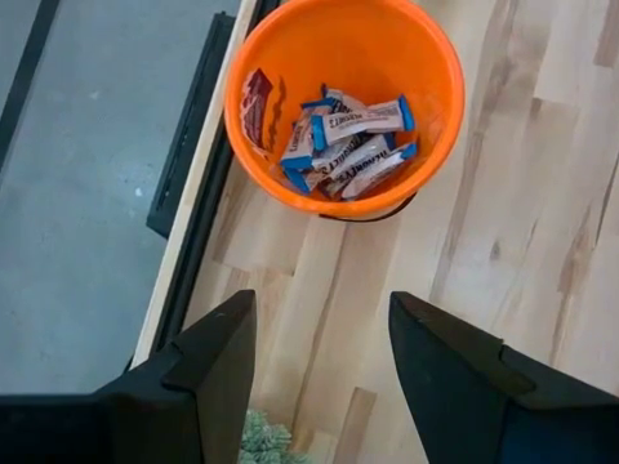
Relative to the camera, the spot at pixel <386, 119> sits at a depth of 37 cm.
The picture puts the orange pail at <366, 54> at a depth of 36 cm.
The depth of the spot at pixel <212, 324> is 8 cm.
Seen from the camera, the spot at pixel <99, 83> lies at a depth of 138 cm.
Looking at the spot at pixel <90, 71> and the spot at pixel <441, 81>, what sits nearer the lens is the spot at pixel <441, 81>.
